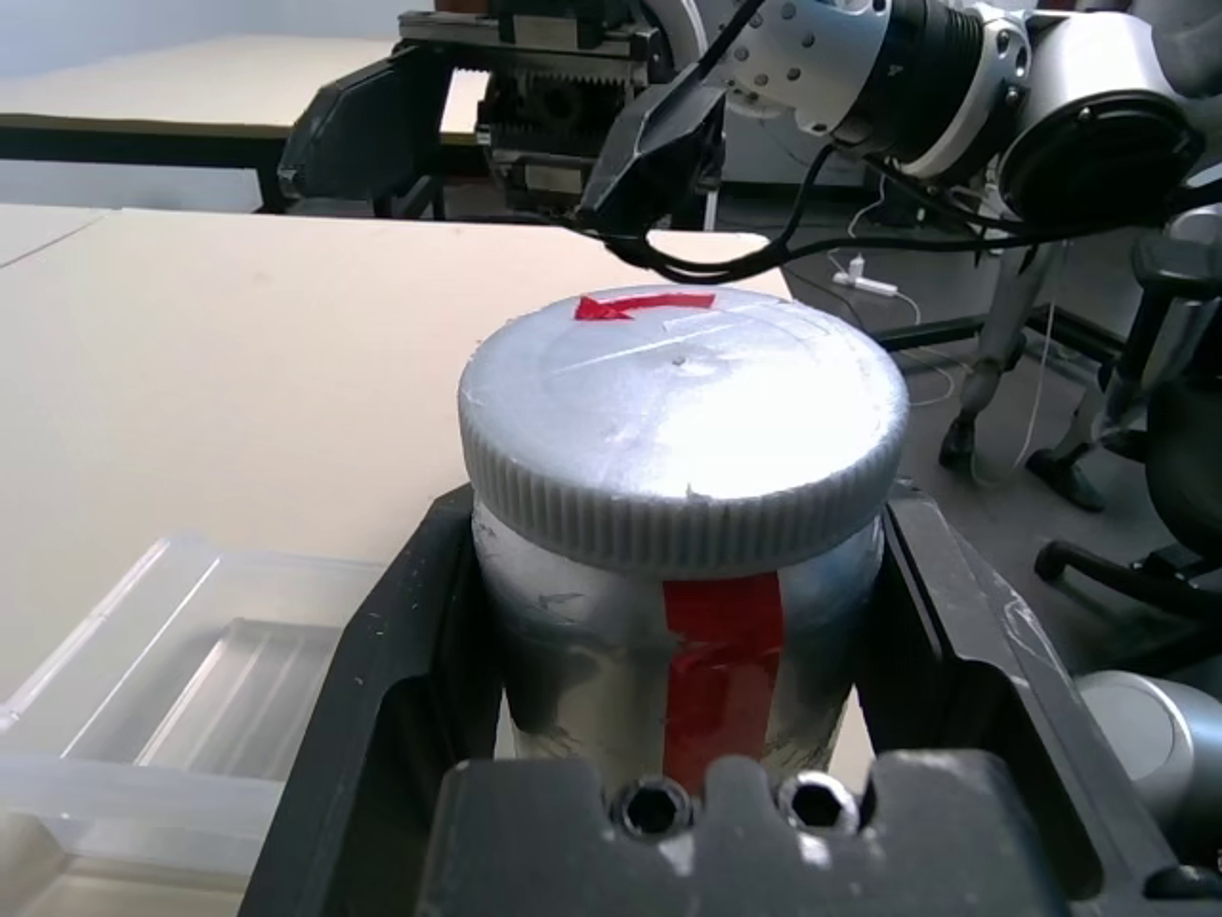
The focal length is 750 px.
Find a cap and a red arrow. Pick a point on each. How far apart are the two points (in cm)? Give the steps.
Cap: at (659, 430), depth: about 8.1 cm
Red arrow: at (613, 310), depth: about 10.8 cm
Offset across the image: about 1.9 cm
Depth offset = 10.8 - 8.1 = 2.7 cm
Total distance = sqrt(offset across the image^2 + depth offset^2) = sqrt(1.9^2 + 2.7^2) = 3.3 cm
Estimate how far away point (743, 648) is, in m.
0.082
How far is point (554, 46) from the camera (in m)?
0.220
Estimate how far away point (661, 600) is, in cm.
7.9
